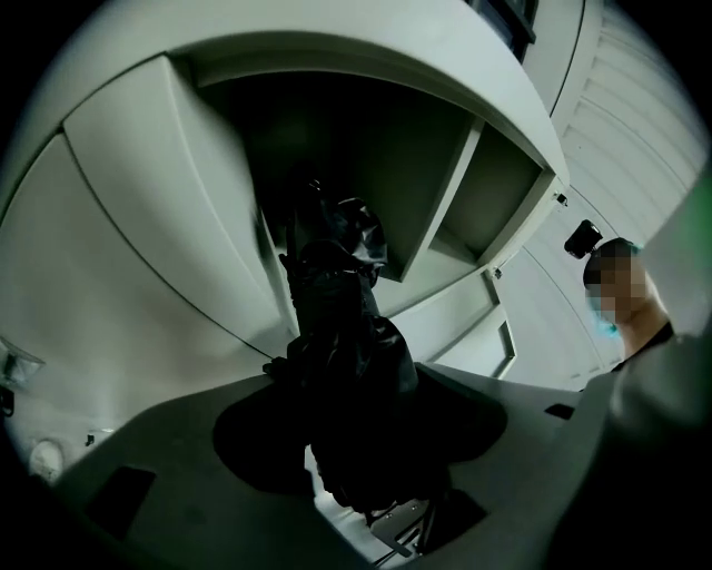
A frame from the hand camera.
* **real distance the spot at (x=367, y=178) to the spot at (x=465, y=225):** 10.0 in
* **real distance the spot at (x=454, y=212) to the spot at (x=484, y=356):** 13.4 in
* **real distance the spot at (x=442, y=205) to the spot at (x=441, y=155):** 2.2 in
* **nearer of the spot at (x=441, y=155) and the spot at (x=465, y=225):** The spot at (x=441, y=155)
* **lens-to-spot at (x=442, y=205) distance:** 6.8 in
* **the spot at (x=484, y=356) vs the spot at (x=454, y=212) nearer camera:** The spot at (x=484, y=356)
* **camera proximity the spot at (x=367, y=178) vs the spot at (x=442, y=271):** The spot at (x=367, y=178)
